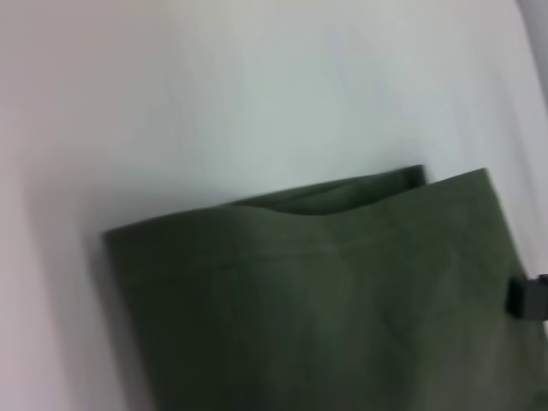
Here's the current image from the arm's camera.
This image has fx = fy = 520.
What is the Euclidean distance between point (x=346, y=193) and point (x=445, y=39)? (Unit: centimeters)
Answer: 24.2 centimeters
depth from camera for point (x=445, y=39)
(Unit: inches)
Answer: 17.1 inches
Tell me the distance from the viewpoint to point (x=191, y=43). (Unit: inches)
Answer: 8.5 inches
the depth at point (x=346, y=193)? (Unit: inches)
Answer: 10.4 inches
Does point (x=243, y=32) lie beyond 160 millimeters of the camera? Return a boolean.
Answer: true
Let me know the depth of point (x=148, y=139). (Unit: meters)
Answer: 0.189 meters
